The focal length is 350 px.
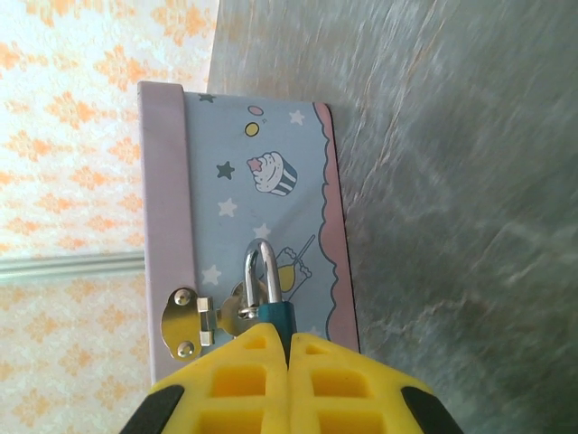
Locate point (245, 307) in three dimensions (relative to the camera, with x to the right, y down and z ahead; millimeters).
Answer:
(-16, 32, 119)

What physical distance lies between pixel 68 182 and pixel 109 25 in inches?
11.31

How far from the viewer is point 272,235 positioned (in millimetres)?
134

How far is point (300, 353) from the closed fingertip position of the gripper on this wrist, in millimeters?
18

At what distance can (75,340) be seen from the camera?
0.692 metres

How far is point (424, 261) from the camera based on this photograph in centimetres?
10.3

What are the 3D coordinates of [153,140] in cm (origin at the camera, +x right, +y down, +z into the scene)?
(-5.0, -2.6, 12.6)

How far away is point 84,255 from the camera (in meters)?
0.749

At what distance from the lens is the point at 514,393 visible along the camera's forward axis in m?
0.078

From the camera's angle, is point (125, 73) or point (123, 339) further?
point (123, 339)

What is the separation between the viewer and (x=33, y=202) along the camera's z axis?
573mm

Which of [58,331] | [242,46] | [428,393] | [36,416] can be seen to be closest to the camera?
[428,393]

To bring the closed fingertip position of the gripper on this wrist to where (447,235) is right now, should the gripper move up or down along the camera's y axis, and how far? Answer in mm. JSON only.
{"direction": "up", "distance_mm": 29}

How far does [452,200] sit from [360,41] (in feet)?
0.236

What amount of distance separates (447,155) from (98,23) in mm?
396

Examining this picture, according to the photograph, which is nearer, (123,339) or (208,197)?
(208,197)

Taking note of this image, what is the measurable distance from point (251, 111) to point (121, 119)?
1.287 feet

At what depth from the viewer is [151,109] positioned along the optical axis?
0.419ft

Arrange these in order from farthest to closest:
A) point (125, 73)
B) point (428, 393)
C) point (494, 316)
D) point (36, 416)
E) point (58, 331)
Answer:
point (58, 331) > point (36, 416) > point (125, 73) > point (494, 316) > point (428, 393)

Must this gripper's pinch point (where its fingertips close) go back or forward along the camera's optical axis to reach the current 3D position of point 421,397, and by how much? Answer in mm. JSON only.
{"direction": "back", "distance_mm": 33}

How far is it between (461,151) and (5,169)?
609 mm

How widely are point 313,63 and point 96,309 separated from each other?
75.7 cm

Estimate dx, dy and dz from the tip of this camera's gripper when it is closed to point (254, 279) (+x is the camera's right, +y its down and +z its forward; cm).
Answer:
(-1.4, -1.3, 2.8)

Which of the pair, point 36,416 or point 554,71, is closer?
point 554,71

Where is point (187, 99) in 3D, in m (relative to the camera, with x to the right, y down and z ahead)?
(-0.041, -0.044, 0.136)

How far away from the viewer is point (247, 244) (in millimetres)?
131

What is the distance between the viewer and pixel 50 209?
596 millimetres
